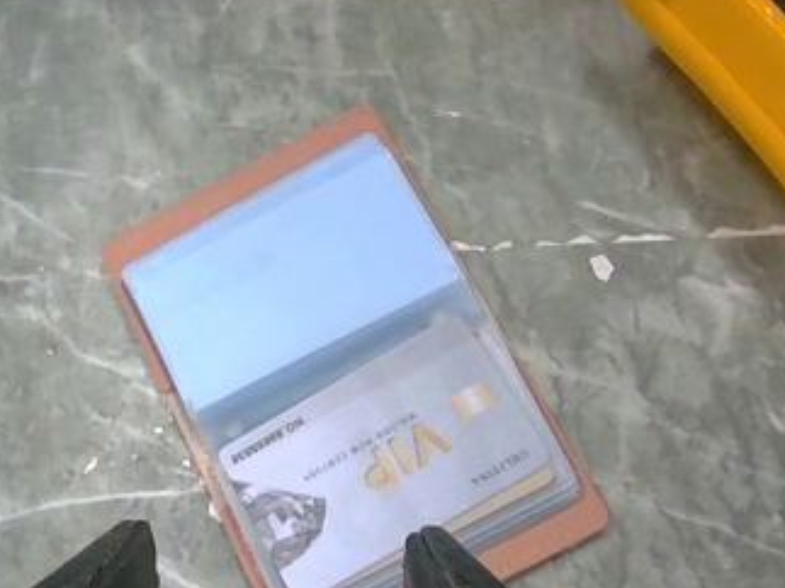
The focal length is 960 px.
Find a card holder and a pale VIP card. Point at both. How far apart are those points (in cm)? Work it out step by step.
Card holder: at (353, 399), depth ≈ 29.1 cm
Pale VIP card: at (424, 436), depth ≈ 28.5 cm
Difference across the image ≈ 2.3 cm
Depth difference = 29.1 - 28.5 = 0.6 cm
Straight-line distance = √(difference across the image² + depth difference²) = √(2.3² + 0.6²) = 2.4 cm
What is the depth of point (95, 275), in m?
0.33
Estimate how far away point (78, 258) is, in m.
0.33
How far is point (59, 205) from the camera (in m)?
0.34
